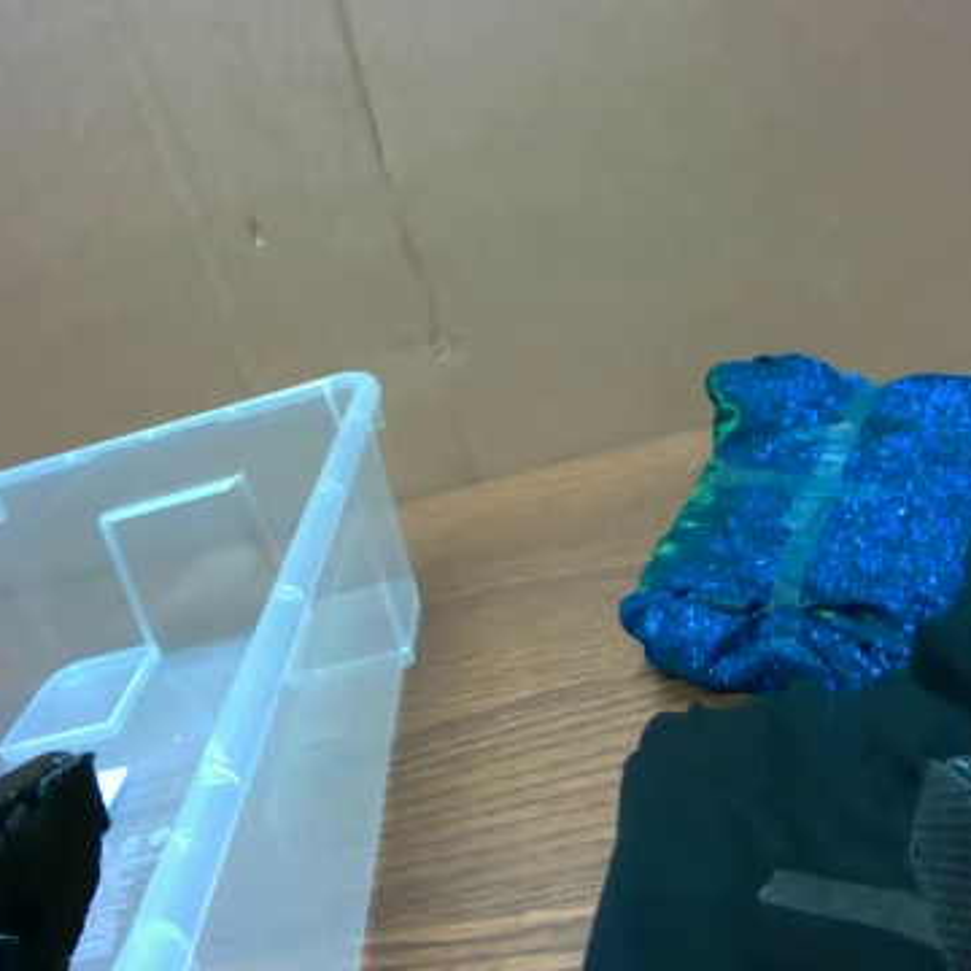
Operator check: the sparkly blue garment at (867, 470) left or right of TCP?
Hmm, right.
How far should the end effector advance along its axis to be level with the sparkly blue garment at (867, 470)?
Roughly 30.2 centimetres ahead of the tips.
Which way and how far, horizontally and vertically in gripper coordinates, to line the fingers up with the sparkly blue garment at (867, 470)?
Go 16.6 centimetres to the right and 9.3 centimetres down.
